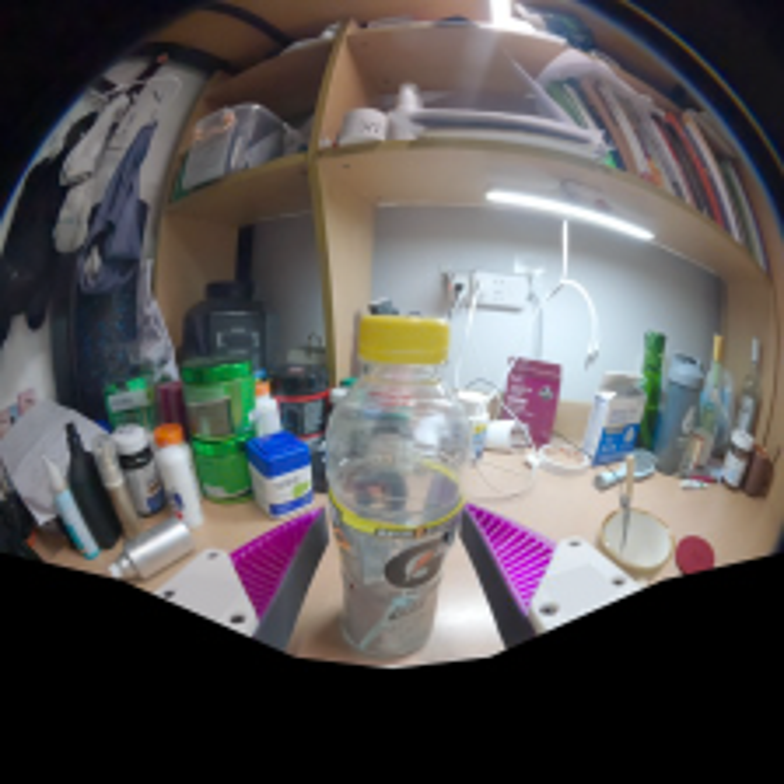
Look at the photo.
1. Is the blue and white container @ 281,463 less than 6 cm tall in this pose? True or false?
False.
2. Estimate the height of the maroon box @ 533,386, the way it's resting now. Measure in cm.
15.2 cm.
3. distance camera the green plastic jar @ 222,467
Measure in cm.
31.5 cm.
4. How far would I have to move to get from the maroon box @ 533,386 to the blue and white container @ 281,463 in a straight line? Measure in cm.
43.5 cm.
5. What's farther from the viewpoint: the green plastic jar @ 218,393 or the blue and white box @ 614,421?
The blue and white box.
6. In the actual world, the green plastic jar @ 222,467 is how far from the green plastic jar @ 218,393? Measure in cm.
9.0 cm.
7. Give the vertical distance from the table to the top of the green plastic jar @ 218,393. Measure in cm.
17.4 cm.
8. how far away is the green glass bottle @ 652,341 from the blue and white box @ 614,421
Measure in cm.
20.1 cm.
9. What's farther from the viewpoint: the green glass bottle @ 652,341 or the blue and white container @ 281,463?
The green glass bottle.
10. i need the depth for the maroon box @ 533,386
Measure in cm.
51.3 cm.
